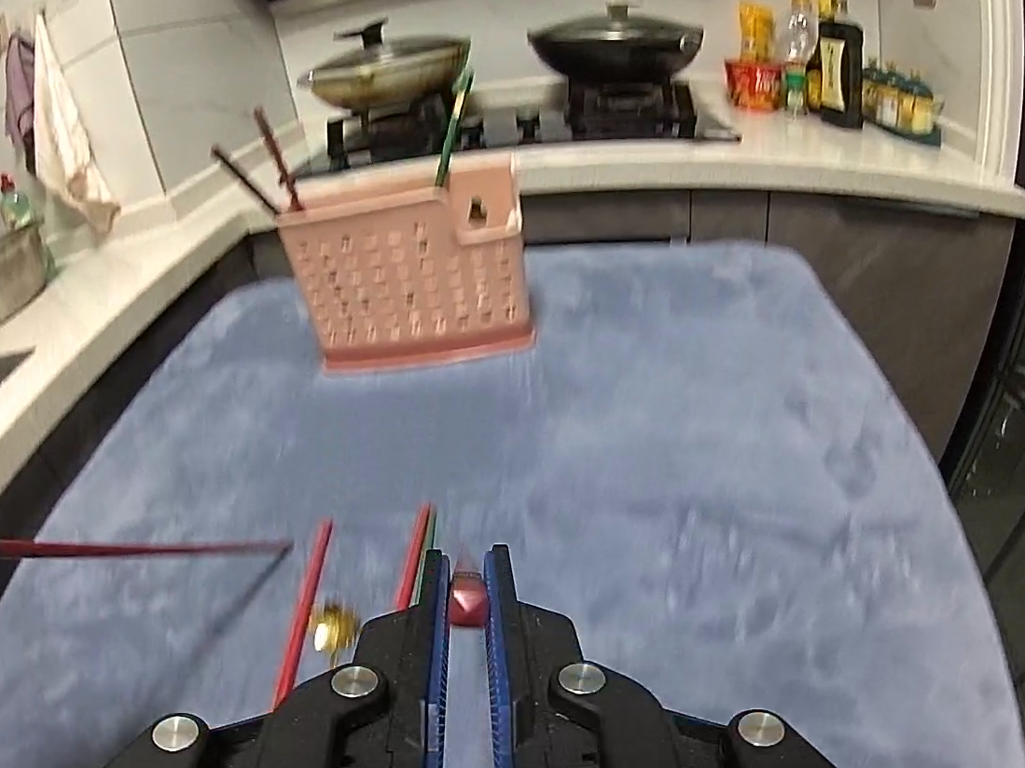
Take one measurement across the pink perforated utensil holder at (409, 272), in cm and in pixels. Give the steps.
Actual size ≈ 18.1 cm
Opposite edges: (298, 282), (523, 249)
Apparent size = √((523 − 298)² + (282 − 249)²) = 227 px
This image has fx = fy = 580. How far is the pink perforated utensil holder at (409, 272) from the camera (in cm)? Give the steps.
Distance from the camera = focal length × actual size ÷ apparent size = 580 × 18.1 ÷ 227 = 46.2 cm
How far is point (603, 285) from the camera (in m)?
0.539
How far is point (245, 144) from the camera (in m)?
1.052
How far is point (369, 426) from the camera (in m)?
0.435
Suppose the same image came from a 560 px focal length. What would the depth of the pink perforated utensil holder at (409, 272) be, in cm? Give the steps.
Distance from the camera = focal length × actual size ÷ apparent size = 560 × 18.1 ÷ 227 = 44.7 cm
